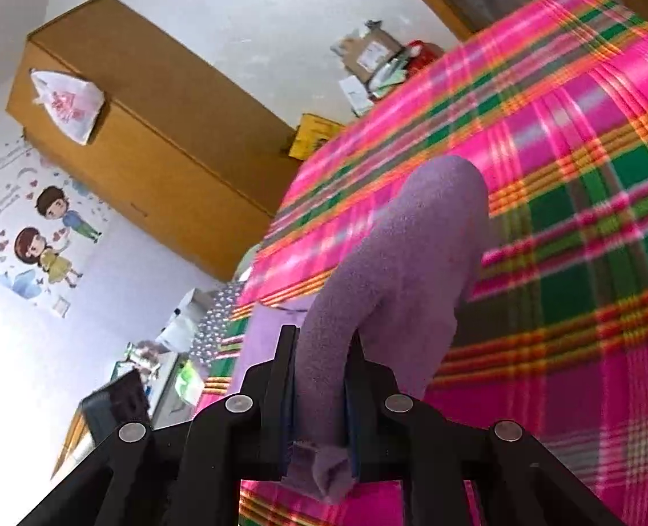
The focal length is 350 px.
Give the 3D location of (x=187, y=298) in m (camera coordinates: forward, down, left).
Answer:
(1.846, 0.201, 0.755)

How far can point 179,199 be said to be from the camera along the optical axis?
1.452m

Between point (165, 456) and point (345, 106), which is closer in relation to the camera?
point (165, 456)

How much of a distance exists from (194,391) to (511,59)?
3.200 ft

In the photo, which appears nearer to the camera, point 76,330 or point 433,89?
point 433,89

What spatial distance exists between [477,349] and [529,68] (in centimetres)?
34.2

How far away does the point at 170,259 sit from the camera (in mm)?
1960

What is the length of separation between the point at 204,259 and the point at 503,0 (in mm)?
1952

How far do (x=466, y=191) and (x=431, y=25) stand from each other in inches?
54.63

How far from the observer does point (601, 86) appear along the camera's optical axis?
21.9 cm

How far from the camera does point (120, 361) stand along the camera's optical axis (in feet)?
5.088

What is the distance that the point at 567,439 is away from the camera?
0.136 meters

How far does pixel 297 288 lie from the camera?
495 mm

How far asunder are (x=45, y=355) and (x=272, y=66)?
1.843 meters

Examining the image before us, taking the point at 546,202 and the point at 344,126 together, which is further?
the point at 344,126

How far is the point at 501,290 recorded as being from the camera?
23.0 cm

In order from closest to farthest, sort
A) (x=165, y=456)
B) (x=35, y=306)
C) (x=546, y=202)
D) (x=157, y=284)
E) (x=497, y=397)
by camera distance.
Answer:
1. (x=165, y=456)
2. (x=497, y=397)
3. (x=546, y=202)
4. (x=35, y=306)
5. (x=157, y=284)

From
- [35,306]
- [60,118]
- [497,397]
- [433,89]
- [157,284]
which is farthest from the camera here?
[157,284]

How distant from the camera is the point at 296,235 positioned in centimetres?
61.0

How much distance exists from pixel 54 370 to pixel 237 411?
1.912m

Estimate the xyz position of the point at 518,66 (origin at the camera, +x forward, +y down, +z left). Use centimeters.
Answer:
(34.7, -24.7, -25.0)

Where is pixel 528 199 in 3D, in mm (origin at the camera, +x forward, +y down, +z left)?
(247, -49, -166)

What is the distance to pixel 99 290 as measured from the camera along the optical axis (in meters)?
1.629
